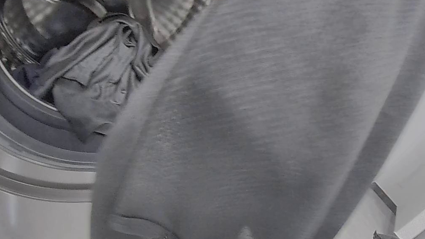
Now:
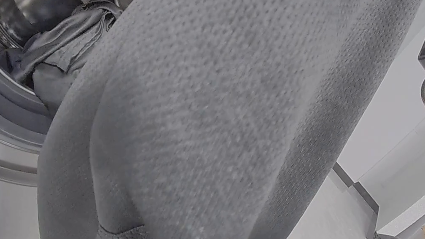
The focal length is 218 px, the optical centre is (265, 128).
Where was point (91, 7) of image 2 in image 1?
[107, 20]
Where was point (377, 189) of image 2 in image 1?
[395, 188]
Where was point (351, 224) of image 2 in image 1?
[370, 225]
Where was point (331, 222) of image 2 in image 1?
[350, 225]
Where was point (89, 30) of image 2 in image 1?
[106, 44]
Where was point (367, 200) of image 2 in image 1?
[384, 200]
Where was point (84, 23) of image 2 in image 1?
[101, 37]
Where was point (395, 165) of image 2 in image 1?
[412, 164]
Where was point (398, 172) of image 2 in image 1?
[415, 170]
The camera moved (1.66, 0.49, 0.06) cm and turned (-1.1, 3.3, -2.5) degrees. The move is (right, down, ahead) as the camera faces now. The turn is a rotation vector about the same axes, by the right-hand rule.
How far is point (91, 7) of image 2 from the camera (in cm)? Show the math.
Same point in image 1: (107, 20)
Lens distortion: too large to triangulate
Estimated depth ~ 28.2 cm
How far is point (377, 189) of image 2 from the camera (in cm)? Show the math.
Same point in image 1: (395, 188)
Lens distortion: too large to triangulate
Estimated depth ~ 225.3 cm
